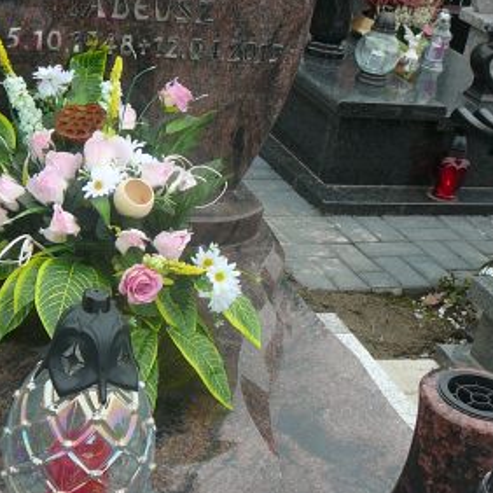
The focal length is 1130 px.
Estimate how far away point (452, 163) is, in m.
3.710
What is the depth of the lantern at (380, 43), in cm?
385.4
